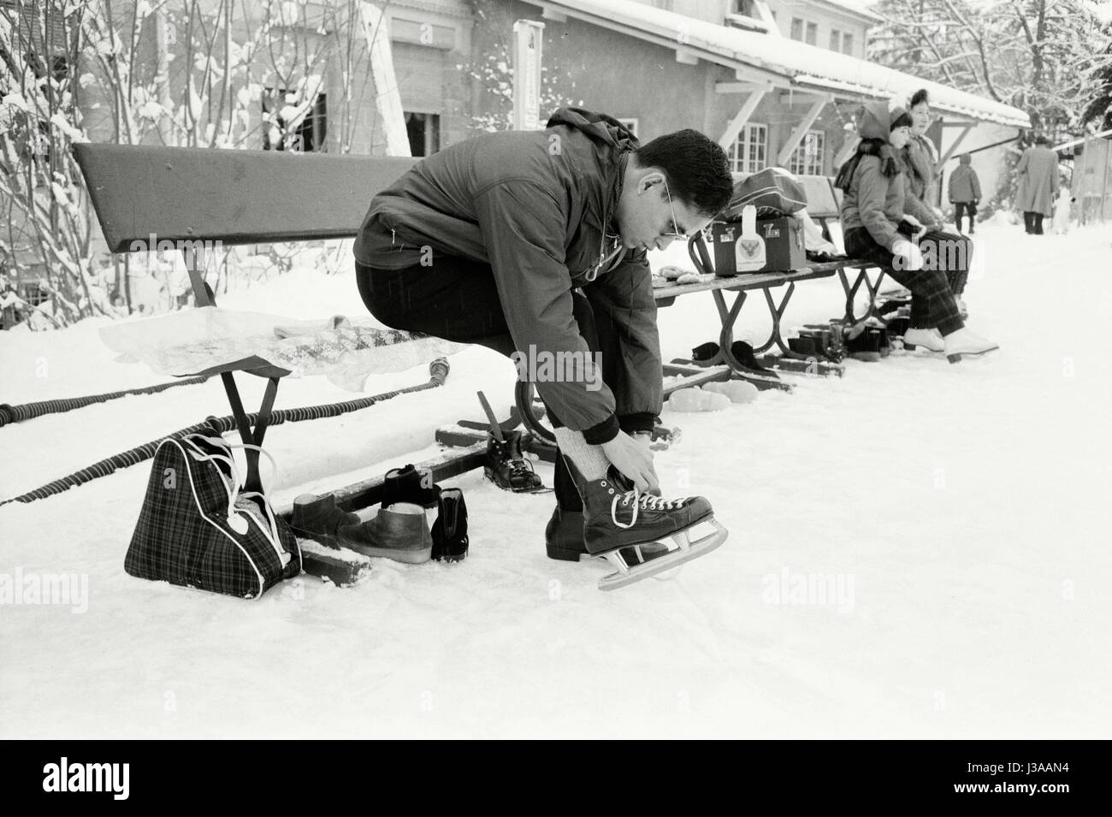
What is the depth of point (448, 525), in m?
2.60
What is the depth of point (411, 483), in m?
2.74
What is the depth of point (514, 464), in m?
3.29
